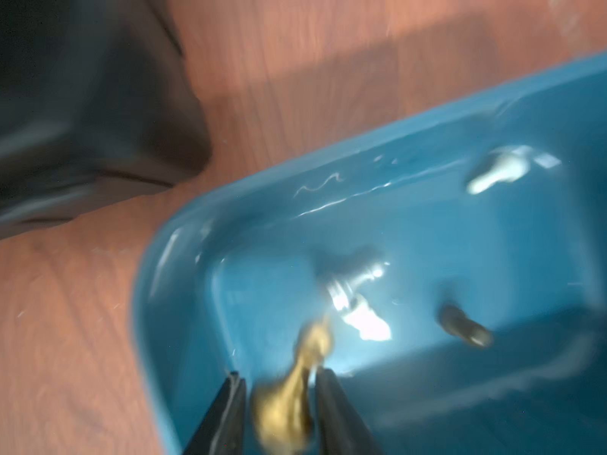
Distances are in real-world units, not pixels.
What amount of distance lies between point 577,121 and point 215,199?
17.1 cm

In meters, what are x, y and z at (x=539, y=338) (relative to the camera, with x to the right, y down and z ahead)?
(0.142, 0.062, 0.164)

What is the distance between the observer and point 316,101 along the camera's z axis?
0.513 ft

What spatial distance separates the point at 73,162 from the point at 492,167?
0.629ft

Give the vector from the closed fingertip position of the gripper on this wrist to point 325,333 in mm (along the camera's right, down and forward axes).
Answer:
(21, 12, 68)

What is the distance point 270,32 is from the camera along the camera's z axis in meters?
0.155

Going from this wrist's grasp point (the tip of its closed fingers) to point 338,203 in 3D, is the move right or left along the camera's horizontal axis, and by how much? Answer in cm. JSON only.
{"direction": "right", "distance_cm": 2.8}

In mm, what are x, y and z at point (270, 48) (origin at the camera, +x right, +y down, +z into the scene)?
(-21, -103, 156)

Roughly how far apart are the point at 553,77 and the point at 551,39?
0.311 feet

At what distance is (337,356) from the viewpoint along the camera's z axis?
16.3cm

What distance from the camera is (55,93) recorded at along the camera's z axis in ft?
0.172

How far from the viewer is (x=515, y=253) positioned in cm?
16.1

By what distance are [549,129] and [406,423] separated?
178 mm

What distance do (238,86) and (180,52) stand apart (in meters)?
0.041

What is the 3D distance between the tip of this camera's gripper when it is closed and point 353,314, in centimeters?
7.2

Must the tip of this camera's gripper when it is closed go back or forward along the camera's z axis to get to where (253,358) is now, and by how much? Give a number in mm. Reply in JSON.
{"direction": "forward", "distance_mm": 67}

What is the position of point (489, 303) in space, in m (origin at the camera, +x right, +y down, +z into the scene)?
(0.112, 0.043, 0.163)

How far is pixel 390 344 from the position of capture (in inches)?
6.44

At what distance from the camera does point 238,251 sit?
0.514ft

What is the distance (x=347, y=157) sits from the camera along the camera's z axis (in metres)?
0.096

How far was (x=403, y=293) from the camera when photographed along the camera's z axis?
0.162 m

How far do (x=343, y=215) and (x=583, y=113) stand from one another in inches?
4.48
